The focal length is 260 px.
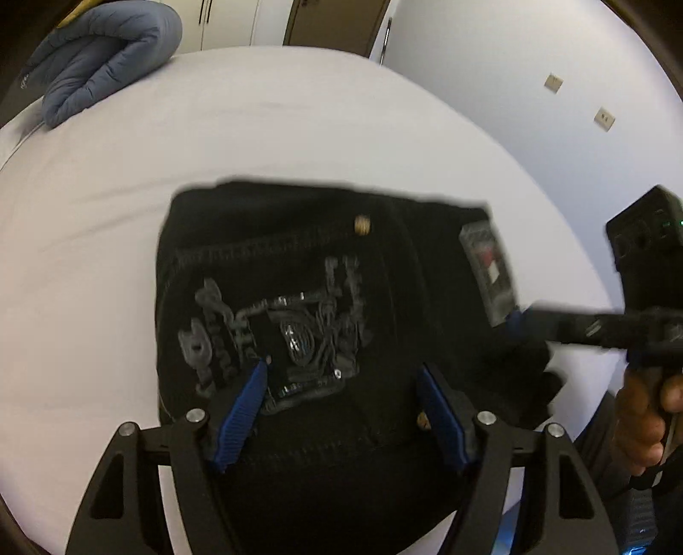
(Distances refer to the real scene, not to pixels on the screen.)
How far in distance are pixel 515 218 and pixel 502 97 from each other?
126.3 centimetres

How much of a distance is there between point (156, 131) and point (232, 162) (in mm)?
186

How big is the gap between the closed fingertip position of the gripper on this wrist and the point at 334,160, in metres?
0.243

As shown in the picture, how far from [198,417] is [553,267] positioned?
1.429 feet

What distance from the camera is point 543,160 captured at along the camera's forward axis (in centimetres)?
81.8

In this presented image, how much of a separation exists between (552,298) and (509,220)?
130mm

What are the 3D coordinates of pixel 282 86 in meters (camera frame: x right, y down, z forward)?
(-0.131, -0.445, 0.433)

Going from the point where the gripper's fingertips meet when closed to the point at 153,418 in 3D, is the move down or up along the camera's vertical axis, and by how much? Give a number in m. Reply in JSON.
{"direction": "down", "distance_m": 0.040}

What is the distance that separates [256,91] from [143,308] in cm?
48.7

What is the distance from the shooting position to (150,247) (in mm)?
171

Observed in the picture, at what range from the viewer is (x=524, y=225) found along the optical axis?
13.03 inches

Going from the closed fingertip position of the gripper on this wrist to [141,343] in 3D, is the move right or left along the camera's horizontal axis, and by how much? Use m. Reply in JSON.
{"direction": "left", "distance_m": 0.132}

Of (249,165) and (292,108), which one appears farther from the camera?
(292,108)

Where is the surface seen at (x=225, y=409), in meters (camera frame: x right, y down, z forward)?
(-0.045, 0.044, 0.086)

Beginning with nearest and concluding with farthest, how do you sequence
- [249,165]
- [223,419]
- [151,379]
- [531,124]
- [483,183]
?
[223,419], [151,379], [249,165], [483,183], [531,124]

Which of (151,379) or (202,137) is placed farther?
(202,137)

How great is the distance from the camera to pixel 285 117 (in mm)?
334

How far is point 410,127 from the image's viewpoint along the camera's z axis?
40.5 cm

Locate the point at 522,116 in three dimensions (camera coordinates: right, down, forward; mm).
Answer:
(889, -870, 861)

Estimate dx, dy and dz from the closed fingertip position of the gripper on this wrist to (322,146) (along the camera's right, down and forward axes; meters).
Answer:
(-0.026, -0.219, 0.165)

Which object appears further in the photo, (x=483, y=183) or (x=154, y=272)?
(x=483, y=183)

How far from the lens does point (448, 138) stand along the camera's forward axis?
16.52 inches

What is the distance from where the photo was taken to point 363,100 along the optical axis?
444 mm

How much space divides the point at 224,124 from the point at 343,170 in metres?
0.201

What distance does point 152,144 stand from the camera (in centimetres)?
24.5

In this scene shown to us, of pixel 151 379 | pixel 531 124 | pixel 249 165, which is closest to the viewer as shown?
pixel 151 379

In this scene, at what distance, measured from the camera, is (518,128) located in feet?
2.912
